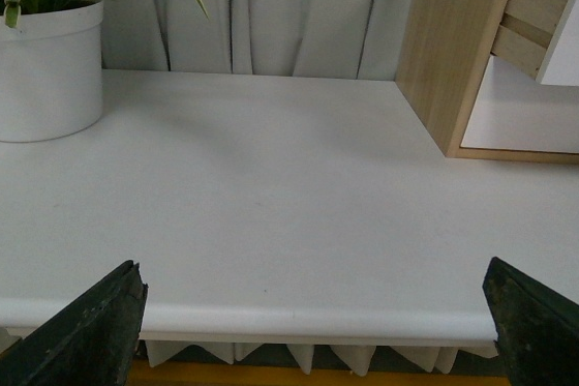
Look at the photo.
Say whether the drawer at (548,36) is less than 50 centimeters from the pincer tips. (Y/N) Y
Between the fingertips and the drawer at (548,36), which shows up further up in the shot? the drawer at (548,36)
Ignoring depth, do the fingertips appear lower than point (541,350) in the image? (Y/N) N
